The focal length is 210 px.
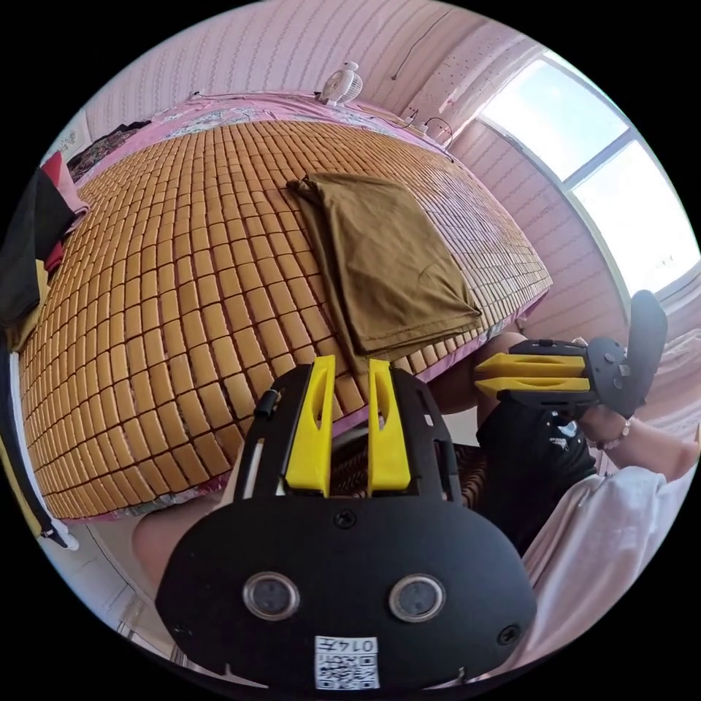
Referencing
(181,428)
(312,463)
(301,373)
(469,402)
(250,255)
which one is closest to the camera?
(312,463)

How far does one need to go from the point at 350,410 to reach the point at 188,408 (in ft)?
0.517

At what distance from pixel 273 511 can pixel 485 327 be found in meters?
0.387

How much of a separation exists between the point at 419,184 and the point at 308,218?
0.401 meters

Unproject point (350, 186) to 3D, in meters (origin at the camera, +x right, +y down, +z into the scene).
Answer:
(-0.003, -0.295, 0.282)

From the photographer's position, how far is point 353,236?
25.6 cm

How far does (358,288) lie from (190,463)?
0.257 metres

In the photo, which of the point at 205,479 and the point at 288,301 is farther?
the point at 288,301

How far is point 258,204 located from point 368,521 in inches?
13.99

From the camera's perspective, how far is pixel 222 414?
15.9 centimetres

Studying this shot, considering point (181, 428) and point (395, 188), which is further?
point (395, 188)

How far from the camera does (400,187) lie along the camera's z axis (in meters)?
0.319

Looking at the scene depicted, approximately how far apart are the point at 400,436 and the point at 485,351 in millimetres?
417

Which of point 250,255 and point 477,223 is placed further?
point 477,223

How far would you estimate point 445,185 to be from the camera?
492mm

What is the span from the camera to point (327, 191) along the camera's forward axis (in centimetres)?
25.7

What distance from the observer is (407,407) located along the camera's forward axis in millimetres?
87

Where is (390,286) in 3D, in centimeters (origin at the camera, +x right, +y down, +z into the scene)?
(4.7, -8.9, 24.5)

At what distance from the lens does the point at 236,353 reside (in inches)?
7.03

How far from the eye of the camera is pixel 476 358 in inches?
16.15

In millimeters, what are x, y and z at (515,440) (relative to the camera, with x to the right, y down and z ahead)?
(253, 128, 242)

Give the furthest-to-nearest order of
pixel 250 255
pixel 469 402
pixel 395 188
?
pixel 469 402
pixel 395 188
pixel 250 255

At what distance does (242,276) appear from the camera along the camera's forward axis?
19.8 centimetres
